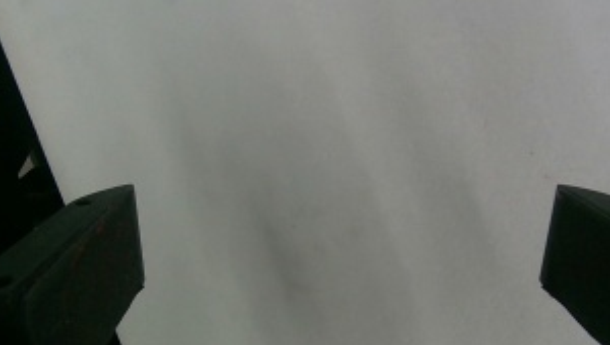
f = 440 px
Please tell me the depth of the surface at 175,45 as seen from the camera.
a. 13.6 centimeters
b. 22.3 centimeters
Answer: a
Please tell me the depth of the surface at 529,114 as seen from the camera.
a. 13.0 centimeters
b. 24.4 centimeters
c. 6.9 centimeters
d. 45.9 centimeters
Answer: a
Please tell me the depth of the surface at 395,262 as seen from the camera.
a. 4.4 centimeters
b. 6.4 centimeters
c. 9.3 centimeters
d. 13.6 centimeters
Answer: d
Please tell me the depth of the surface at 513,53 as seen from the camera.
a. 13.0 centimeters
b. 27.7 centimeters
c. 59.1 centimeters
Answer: a
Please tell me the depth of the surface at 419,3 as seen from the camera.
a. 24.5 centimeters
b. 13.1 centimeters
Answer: b
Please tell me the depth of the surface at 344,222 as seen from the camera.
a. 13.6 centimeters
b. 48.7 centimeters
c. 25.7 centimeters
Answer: a
